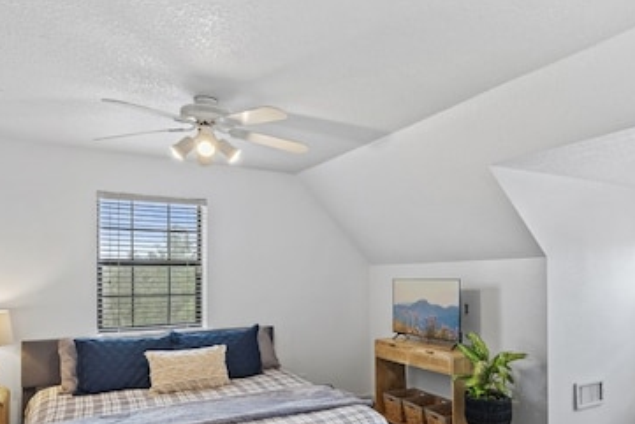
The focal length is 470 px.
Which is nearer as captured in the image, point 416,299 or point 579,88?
point 579,88

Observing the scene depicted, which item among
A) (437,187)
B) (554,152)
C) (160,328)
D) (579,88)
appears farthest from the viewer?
(160,328)

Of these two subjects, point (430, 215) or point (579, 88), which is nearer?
point (579, 88)

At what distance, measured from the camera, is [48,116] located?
3.54 meters

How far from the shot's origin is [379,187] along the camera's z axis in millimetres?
4351

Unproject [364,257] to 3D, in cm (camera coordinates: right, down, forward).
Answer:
(58, 57, 558)

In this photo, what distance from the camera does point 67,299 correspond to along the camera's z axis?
418 cm

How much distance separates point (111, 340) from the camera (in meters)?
4.02

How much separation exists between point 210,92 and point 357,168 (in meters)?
1.71

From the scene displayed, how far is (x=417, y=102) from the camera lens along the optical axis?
118 inches

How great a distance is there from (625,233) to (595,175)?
2.71 feet

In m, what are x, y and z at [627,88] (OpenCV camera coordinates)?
(1.52, -0.59, 2.29)

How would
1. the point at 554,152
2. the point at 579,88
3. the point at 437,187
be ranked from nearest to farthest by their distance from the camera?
the point at 579,88 → the point at 554,152 → the point at 437,187

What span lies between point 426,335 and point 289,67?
2781 millimetres

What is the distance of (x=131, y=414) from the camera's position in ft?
9.95

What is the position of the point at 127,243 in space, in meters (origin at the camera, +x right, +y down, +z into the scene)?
(-1.73, 0.32, 4.52)

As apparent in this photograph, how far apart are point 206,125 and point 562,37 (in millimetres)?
1937

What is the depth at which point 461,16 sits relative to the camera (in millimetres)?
2020

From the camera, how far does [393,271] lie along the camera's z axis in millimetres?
5220

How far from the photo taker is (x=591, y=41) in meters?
2.14

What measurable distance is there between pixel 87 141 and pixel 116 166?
39 centimetres

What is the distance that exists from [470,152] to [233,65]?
170 cm

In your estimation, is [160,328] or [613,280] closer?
[613,280]
